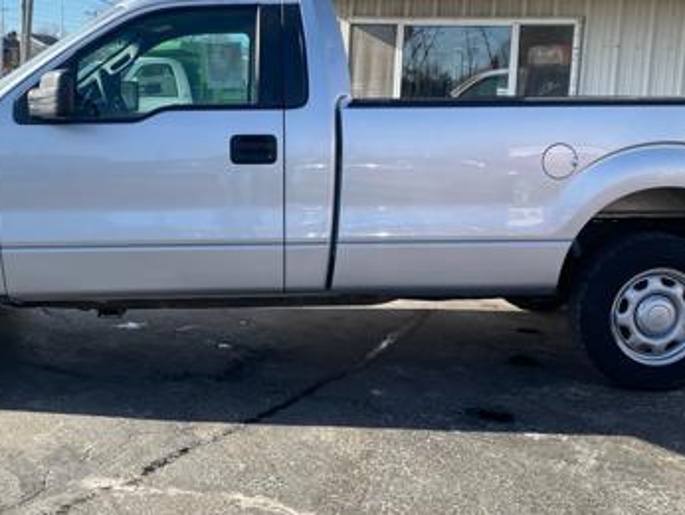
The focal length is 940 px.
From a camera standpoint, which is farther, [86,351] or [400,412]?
[86,351]

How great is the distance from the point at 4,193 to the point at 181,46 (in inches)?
45.9

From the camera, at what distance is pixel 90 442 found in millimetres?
4300

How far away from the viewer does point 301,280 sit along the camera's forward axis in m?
4.92

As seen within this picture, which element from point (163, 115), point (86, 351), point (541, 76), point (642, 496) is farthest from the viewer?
point (541, 76)

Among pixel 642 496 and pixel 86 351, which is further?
pixel 86 351

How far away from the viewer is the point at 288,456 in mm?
4164

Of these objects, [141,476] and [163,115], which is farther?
[163,115]

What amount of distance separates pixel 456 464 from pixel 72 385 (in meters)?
2.21

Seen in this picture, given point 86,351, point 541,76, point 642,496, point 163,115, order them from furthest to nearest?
point 541,76 → point 86,351 → point 163,115 → point 642,496

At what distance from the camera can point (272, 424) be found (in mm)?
4554

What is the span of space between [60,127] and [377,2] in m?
7.08

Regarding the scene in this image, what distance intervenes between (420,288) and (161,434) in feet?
5.07

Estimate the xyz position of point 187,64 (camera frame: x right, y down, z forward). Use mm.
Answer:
(-810, -1004, 4829)

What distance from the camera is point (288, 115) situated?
4744 millimetres

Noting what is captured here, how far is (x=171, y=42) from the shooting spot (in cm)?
483

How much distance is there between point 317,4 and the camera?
5005 millimetres

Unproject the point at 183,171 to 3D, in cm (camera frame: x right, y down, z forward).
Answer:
(-80, -43, 469)

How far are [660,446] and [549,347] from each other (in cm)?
172

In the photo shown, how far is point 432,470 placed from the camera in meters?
4.06

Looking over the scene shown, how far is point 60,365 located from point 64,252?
1018 millimetres

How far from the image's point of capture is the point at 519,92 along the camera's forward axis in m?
10.9

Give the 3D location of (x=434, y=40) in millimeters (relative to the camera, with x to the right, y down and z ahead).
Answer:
(1082, -2557, 11004)
